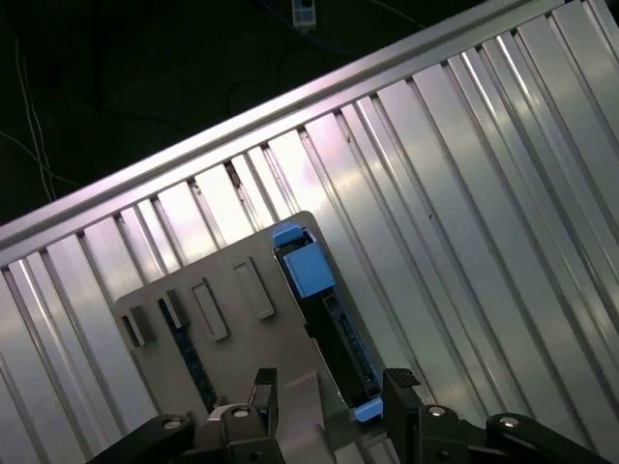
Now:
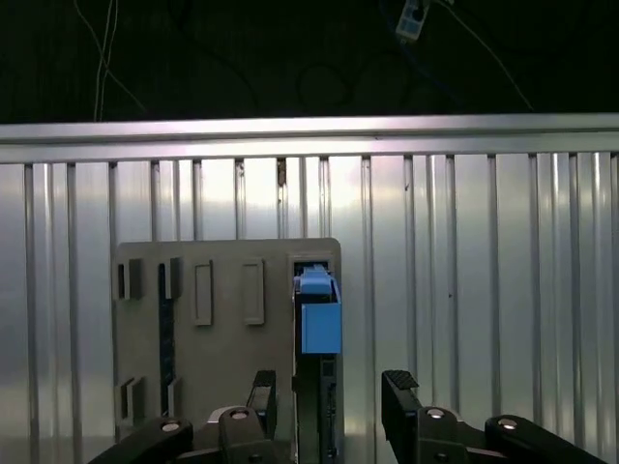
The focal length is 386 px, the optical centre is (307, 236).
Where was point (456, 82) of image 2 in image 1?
[368, 46]
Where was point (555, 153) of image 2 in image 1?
[463, 52]
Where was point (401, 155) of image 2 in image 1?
[330, 112]
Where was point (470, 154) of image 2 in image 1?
[389, 85]
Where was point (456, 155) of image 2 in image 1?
[378, 91]
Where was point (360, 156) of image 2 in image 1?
[295, 129]
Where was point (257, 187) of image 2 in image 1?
[217, 196]
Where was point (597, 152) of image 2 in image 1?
[498, 35]
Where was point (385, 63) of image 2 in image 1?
[297, 57]
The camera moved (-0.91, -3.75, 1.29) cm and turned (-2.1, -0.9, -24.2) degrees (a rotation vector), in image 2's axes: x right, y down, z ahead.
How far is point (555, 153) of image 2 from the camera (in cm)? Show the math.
Same point in image 1: (463, 52)
Lens distortion: small
Without the rotation = (463, 52) rotated by (2.1, 0.9, 24.2) degrees = (539, 117)
Disparity in y = 117 − 153 = -36 px
Pixels from centre = 117 − 236 = -119 px
Depth = (focal length × move down − pixels from centre × move ahead) ÷ disparity = (386 × (-3.75) − (-119) × 1.29) ÷ (-36) = (-1447.5 − (-153.51)) ÷ (-36) = -1293.99 ÷ (-36) = 35.9 cm
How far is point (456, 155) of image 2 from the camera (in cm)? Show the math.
Same point in image 1: (378, 91)
Lens distortion: small
Without the rotation = (378, 91) rotated by (2.1, 0.9, 24.2) degrees = (442, 119)
Disparity in y = 119 − 155 = -36 px
Pixels from centre = 119 − 236 = -117 px
Depth = (focal length × move down − pixels from centre × move ahead) ÷ disparity = (386 × (-3.75) − (-117) × 1.29) ÷ (-36) = (-1447.5 − (-150.93)) ÷ (-36) = -1296.57 ÷ (-36) = 36.0 cm
